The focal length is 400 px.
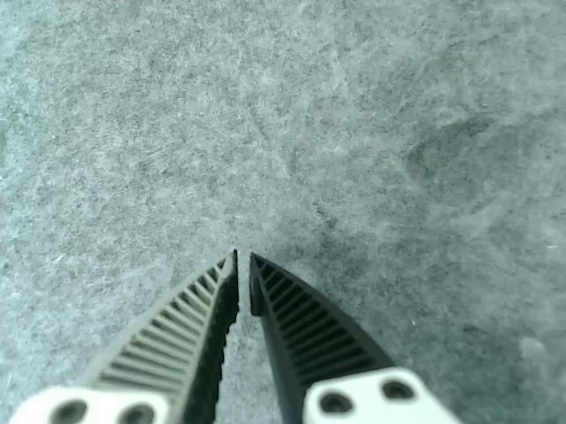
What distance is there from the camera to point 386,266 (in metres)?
0.139

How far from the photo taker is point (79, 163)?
0.519 feet

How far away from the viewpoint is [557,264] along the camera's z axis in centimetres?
13.4

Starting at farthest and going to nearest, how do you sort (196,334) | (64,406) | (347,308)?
(347,308) → (196,334) → (64,406)

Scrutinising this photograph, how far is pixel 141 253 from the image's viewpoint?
0.148 metres

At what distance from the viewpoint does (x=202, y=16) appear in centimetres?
16.6

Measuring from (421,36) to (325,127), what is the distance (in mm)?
52

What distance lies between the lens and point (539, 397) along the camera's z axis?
5.00 inches

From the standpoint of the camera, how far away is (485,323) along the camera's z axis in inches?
5.23

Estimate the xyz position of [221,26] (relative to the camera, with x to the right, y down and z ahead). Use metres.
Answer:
(-0.025, -0.078, 0.164)

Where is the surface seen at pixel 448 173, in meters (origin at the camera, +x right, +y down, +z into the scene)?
(0.060, -0.015, 0.143)

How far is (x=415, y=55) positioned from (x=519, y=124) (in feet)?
0.151

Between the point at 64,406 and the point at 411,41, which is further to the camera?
the point at 411,41

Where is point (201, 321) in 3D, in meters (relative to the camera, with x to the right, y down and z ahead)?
(-0.020, 0.027, 0.101)

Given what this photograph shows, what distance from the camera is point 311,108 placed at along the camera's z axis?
15.3 centimetres

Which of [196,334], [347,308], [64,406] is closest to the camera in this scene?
[64,406]

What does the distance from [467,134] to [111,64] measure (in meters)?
0.143

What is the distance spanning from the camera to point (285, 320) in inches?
4.02

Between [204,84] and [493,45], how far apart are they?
0.367 ft

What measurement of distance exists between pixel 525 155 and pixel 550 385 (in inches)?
3.05

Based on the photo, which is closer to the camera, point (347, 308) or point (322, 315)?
point (322, 315)

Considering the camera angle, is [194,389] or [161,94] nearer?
[194,389]

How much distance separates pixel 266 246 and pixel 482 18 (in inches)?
4.75
